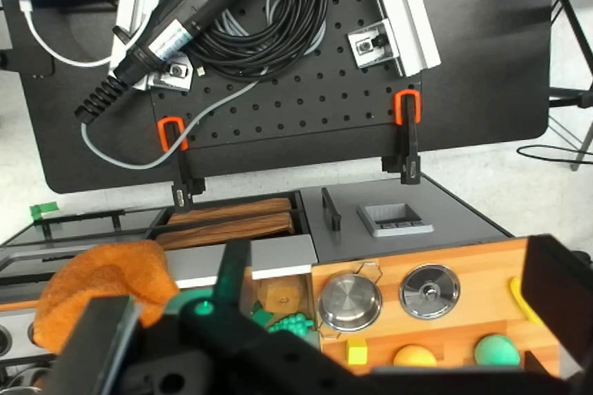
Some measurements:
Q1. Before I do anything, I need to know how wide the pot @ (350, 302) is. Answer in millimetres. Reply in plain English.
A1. The breadth of the pot @ (350, 302) is about 99 millimetres.

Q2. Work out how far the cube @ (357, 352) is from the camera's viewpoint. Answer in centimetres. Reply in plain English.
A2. The cube @ (357, 352) has a depth from the camera of 80 centimetres.

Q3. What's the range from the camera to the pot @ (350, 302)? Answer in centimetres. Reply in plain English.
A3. From the lens, the pot @ (350, 302) is about 79 centimetres away.

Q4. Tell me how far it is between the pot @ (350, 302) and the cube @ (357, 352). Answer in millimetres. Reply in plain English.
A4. The pot @ (350, 302) and the cube @ (357, 352) sit about 83 millimetres from each other.

